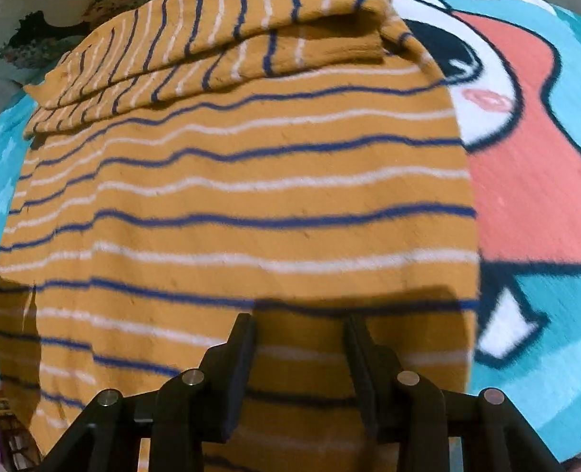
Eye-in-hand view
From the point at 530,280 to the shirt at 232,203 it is 6.4 in.
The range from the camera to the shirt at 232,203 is 5.8 in.
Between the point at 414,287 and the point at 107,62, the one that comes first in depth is the point at 414,287.
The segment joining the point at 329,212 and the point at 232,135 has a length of 3.0 in.
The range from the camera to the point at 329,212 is 5.4 in.
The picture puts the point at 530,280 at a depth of 4.4 in.
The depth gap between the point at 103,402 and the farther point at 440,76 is 3.1 in.
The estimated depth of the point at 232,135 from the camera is 6.4 in.
